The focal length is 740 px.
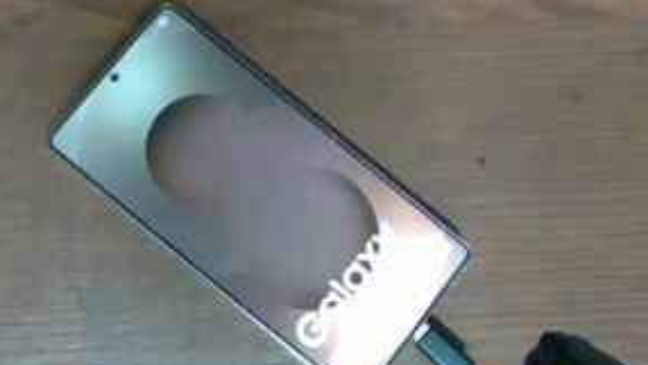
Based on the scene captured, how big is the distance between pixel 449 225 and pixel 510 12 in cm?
10.0

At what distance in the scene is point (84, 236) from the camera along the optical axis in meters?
0.29

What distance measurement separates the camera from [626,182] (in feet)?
1.10

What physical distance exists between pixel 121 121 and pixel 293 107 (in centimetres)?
6.9

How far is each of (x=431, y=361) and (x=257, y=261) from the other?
81mm

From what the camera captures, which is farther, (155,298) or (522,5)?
(522,5)

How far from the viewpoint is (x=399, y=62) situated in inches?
12.59

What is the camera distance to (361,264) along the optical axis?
299 mm

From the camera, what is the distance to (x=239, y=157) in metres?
0.29

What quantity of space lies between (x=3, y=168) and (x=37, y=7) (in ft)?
0.22

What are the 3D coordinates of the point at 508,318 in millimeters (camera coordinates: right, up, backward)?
(74, -55, -320)

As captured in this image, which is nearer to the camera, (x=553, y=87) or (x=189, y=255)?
(x=189, y=255)

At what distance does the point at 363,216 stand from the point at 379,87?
0.187 feet

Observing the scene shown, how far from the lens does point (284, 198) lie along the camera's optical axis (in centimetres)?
29.6

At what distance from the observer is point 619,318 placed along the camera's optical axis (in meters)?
0.33

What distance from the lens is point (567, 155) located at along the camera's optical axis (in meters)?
0.33

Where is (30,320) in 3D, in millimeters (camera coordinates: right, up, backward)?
(-115, -54, -281)

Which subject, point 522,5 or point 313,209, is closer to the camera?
point 313,209

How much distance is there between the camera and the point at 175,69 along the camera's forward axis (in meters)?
0.29

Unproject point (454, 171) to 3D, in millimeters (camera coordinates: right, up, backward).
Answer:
(54, 6, -321)

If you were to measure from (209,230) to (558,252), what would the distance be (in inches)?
5.82
